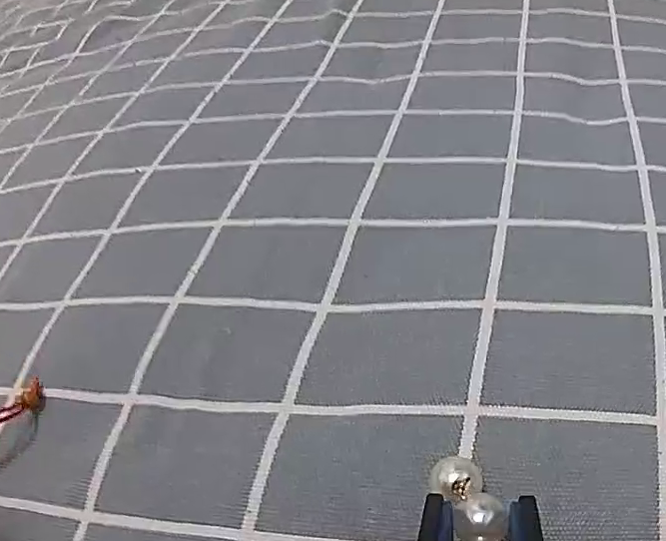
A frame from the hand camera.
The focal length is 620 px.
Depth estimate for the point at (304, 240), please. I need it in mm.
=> I'd say 206 mm.
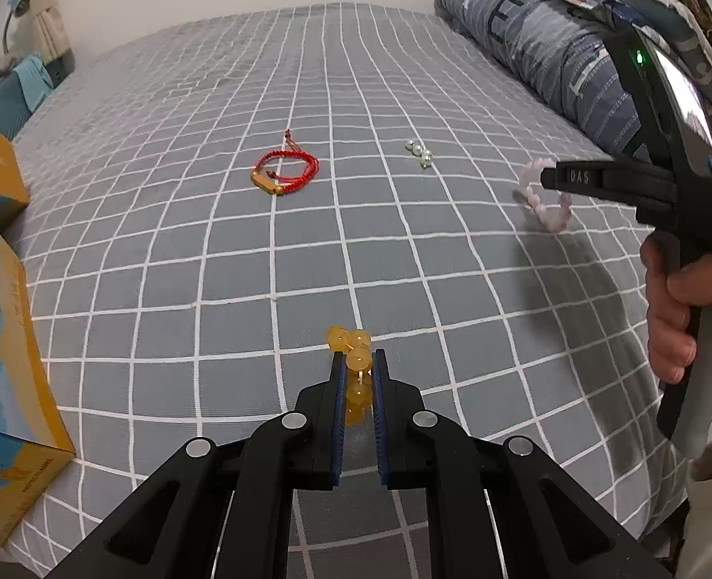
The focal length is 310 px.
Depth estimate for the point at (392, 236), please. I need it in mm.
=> I'd say 220 mm.
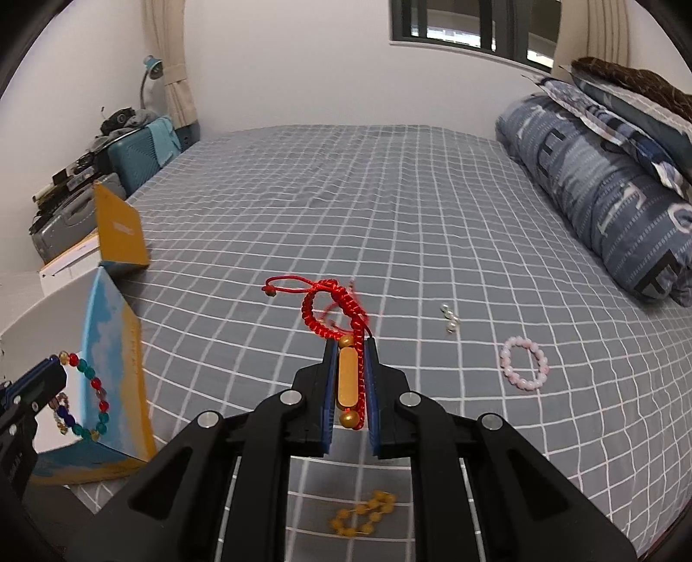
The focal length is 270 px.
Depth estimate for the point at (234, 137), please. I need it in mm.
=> I'd say 982 mm.
